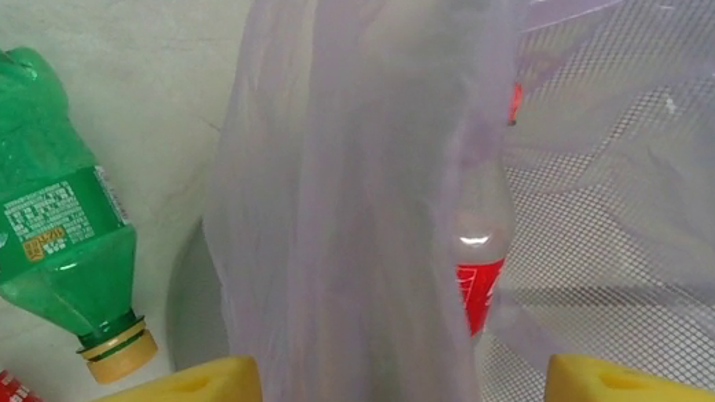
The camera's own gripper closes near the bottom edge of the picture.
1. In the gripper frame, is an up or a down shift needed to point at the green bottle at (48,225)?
down
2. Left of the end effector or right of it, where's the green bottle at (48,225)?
left
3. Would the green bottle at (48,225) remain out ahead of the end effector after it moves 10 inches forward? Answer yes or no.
no
